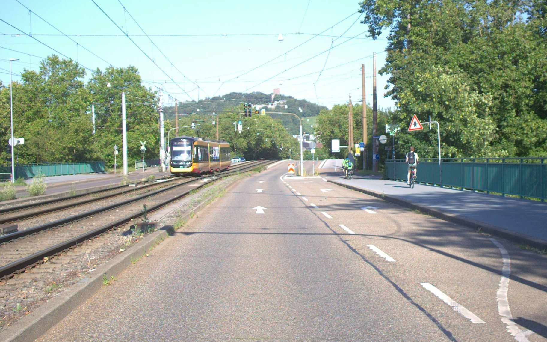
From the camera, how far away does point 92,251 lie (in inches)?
698

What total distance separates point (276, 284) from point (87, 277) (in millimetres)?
2321

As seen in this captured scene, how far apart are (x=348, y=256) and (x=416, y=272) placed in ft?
7.50

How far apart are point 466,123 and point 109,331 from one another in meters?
51.0

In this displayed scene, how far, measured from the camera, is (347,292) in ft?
39.4

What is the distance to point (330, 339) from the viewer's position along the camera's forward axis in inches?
345

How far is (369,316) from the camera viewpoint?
1023 cm

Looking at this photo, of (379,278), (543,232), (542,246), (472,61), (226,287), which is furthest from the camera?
(472,61)

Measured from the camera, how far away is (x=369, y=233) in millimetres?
22039

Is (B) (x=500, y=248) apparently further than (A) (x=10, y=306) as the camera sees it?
Yes

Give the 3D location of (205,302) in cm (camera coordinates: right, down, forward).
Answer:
(-73, 141, 1105)

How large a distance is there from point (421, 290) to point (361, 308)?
1796mm

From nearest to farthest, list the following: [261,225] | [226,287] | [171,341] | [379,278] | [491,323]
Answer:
1. [171,341]
2. [491,323]
3. [226,287]
4. [379,278]
5. [261,225]

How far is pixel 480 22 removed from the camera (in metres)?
68.8

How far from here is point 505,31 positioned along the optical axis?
67575 mm

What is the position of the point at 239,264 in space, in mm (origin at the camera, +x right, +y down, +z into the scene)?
(-501, 1360, 15047)

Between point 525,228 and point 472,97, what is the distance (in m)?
39.1

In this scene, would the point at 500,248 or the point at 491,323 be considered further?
the point at 500,248

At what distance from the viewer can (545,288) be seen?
41.0 ft

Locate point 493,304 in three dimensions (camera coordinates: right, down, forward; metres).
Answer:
(2.39, 1.43, 11.15)

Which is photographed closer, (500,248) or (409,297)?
(409,297)

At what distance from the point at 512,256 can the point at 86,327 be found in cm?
945

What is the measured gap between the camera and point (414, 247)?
18591 mm
